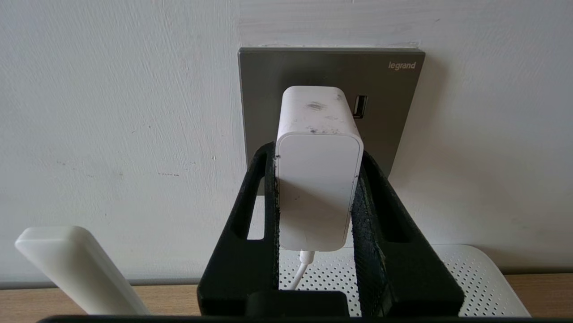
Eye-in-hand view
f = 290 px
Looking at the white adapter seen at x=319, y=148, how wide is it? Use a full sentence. Side to side, the width of the white adapter seen at x=319, y=148 is about 0.027 m.
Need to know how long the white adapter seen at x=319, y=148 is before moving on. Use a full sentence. At its longest, the white adapter seen at x=319, y=148 measures roughly 0.067 m.
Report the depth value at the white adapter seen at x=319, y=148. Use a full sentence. Seen from the camera, the white adapter seen at x=319, y=148 lies at a depth of 0.091 m.
